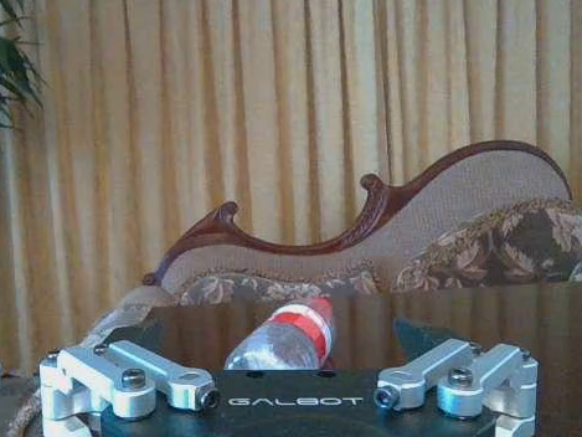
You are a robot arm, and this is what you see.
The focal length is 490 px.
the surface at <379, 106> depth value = 2.39 meters
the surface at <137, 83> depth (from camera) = 2.29 meters
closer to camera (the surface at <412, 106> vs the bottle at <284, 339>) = the bottle at <284, 339>
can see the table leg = NO
